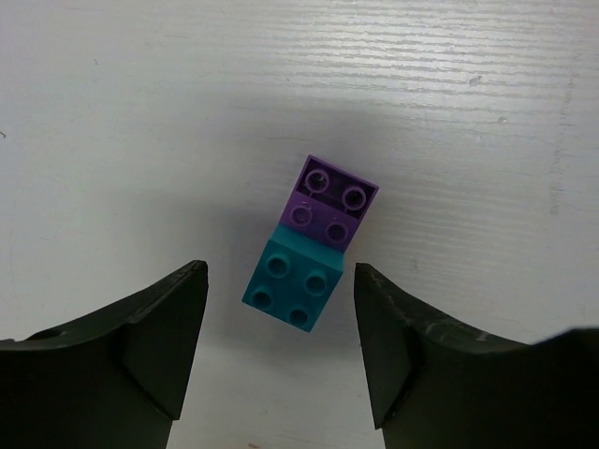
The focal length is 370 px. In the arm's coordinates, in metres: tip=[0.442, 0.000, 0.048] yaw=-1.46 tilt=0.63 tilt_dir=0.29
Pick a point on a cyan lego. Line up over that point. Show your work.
Cyan lego: at (298, 271)
Where the gripper would land: (279, 269)
Error right in the image ~ 0.008 m
Error up in the image ~ 0.002 m
Image right, in the arm's axes = (cos(yaw), sin(yaw)) = (cos(-1.46), sin(-1.46)) = (0.111, -0.994)
Image up, in the arm's axes = (-sin(yaw), cos(yaw)) = (0.994, 0.111)
Move = error right * image right + error up * image up = 0.008 * (0.111, -0.994) + 0.002 * (0.994, 0.111) = (0.003, -0.008) m
Goal = tip + move = (0.442, 0.000) + (0.003, -0.008) = (0.445, -0.008) m
Distance to move = sqrt(0.003**2 + (-0.008)**2) = 0.009 m
Lined up to begin with (within 0.02 m)? 0.009 < 0.02, so yes
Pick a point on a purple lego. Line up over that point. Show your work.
Purple lego: at (329, 201)
Where the gripper would land: (279, 269)
Error right in the image ~ 0.019 m
Error up in the image ~ 0.026 m
Image right, in the arm's axes = (cos(yaw), sin(yaw)) = (cos(-1.46), sin(-1.46)) = (0.111, -0.994)
Image up, in the arm's axes = (-sin(yaw), cos(yaw)) = (0.994, 0.111)
Move = error right * image right + error up * image up = 0.019 * (0.111, -0.994) + 0.026 * (0.994, 0.111) = (0.028, -0.016) m
Goal = tip + move = (0.442, 0.000) + (0.028, -0.016) = (0.470, -0.016) m
Distance to move = sqrt(0.028**2 + (-0.016)**2) = 0.032 m
Lined up to begin with (within 0.02 m)? 0.032 >= 0.02, so no
